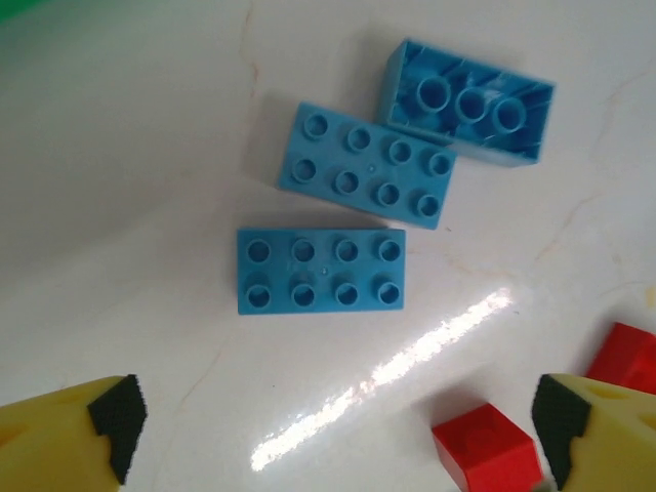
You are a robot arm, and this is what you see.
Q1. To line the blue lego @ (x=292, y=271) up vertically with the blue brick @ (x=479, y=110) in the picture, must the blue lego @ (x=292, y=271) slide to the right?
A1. yes

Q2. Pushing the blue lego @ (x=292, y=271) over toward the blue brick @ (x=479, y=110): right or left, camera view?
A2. right

